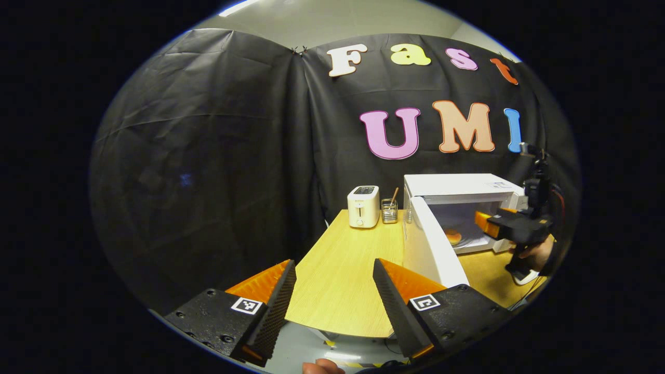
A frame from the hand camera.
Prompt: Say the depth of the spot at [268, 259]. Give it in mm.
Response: Somewhere near 607 mm.

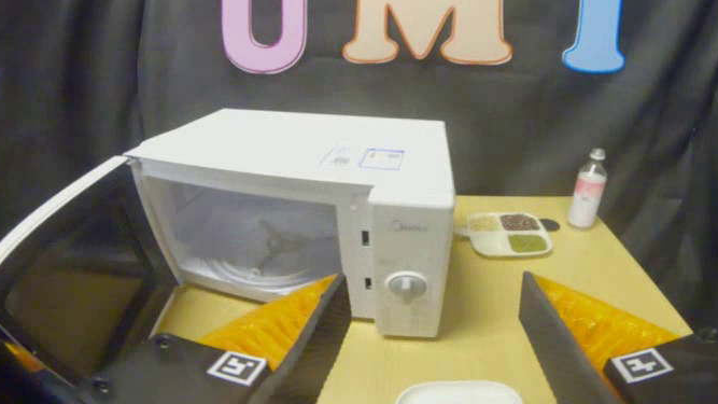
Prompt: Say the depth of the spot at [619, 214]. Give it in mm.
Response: Somewhere near 800 mm.

